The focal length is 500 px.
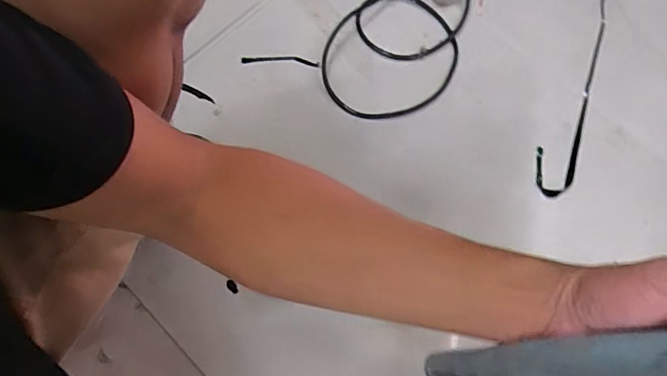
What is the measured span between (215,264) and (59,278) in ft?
0.445

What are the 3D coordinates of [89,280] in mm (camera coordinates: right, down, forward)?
(-186, 70, 382)

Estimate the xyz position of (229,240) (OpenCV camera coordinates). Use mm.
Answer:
(-61, 31, 293)

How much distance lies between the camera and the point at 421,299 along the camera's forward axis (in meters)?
0.277

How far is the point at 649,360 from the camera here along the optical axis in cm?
22.1

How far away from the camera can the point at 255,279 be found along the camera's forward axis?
12.14 inches

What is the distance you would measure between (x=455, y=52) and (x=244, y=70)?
12.07 inches

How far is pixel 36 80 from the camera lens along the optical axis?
21.8 centimetres

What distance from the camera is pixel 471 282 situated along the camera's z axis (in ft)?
0.920

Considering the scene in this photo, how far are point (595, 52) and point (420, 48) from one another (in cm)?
25.3

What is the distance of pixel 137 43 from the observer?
0.267 meters

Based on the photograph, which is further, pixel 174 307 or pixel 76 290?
pixel 174 307

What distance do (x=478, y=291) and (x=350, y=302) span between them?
7.3 cm

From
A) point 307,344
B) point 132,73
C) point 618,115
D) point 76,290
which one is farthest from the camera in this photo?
point 618,115

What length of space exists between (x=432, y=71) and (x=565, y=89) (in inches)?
7.27

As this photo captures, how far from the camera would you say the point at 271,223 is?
287mm

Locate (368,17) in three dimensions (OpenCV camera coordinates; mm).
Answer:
(51, -250, 738)

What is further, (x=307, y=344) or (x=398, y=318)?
(x=307, y=344)

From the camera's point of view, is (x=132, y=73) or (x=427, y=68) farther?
(x=427, y=68)

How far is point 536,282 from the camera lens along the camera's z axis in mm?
276

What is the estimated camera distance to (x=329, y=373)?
0.568 meters

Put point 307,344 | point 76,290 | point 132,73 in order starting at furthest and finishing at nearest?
point 307,344 → point 76,290 → point 132,73

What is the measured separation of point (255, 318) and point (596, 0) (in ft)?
2.237
